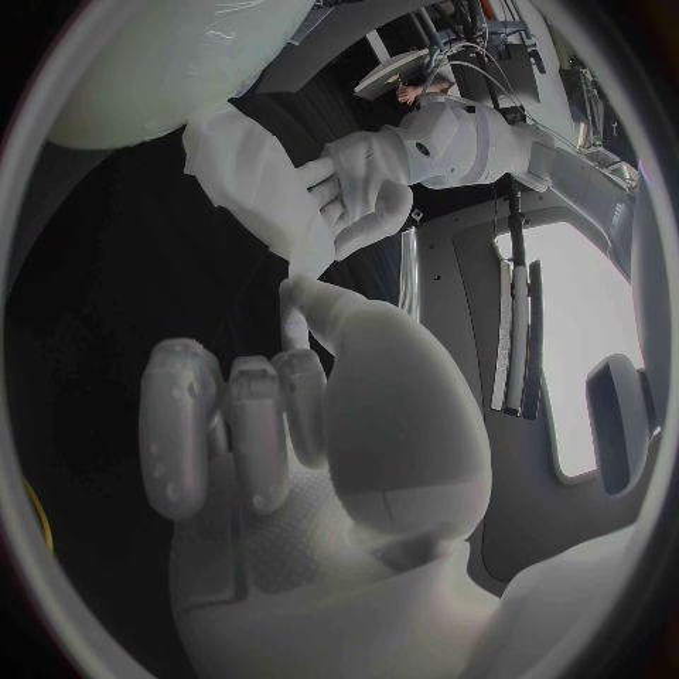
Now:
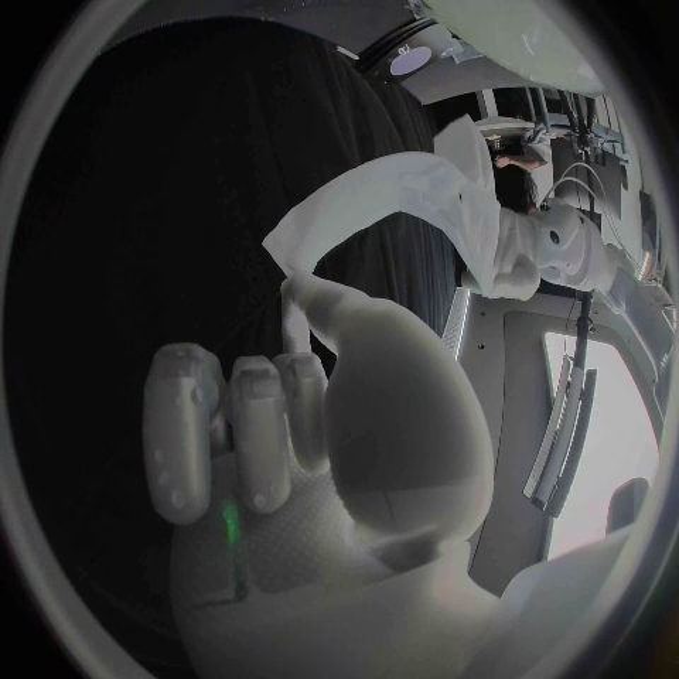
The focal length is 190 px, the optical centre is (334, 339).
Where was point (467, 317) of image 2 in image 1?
[417, 256]
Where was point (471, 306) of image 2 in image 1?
[419, 244]
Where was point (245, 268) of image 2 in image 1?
[176, 333]
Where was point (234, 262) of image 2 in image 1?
[165, 334]
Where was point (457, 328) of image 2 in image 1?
[411, 271]
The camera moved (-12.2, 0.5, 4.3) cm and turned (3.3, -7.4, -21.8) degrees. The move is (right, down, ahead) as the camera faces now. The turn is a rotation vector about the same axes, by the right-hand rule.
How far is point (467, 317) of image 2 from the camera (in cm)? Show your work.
Match in image 1: (417, 256)
Lens distortion: too large to triangulate
Estimated depth: about 224.0 cm
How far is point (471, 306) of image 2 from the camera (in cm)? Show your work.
Match in image 1: (419, 244)
Lens distortion: too large to triangulate
Estimated depth: about 234.4 cm
